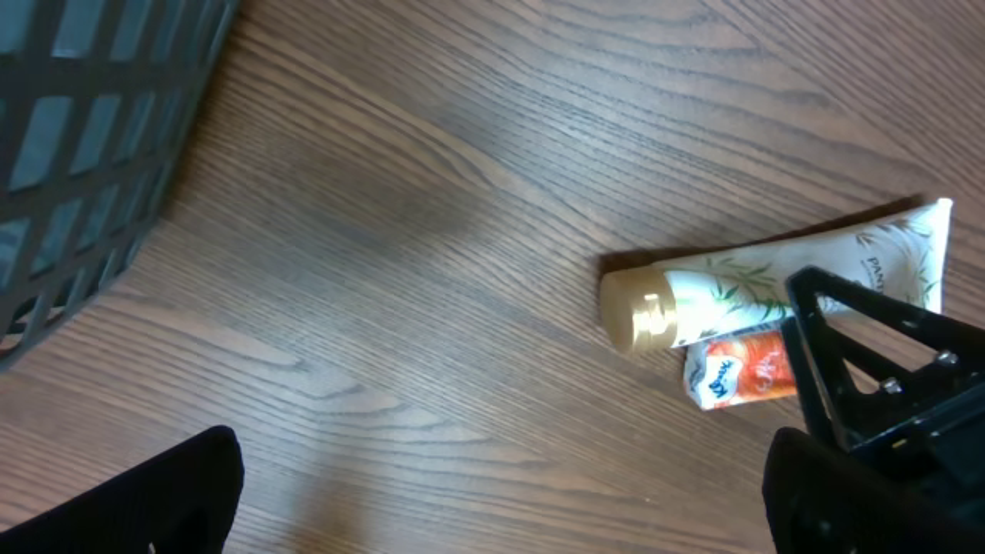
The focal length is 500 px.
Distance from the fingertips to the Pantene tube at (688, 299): 8 inches.
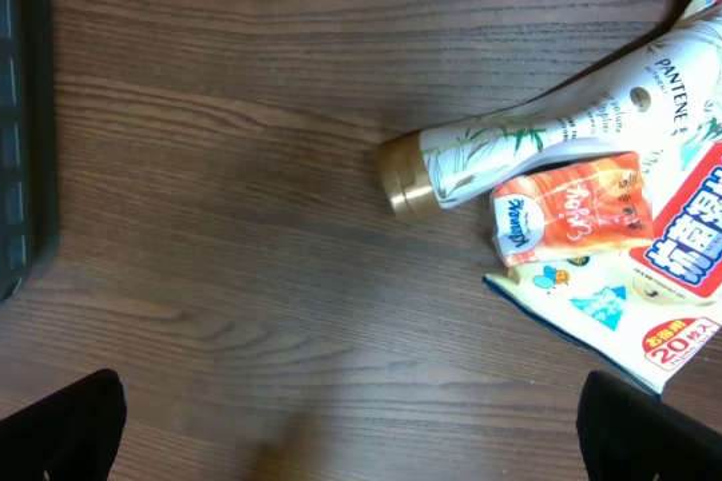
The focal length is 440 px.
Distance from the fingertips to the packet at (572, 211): 8 inches.
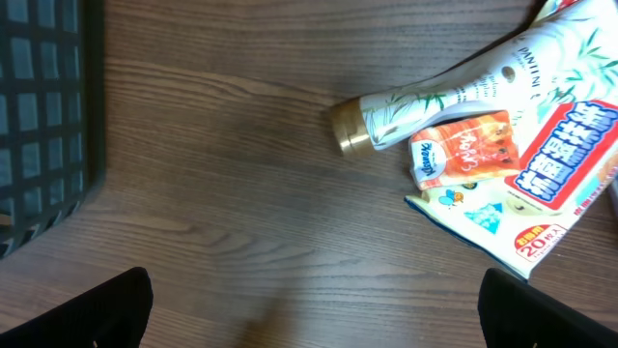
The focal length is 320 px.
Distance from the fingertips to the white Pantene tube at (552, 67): 9 inches.
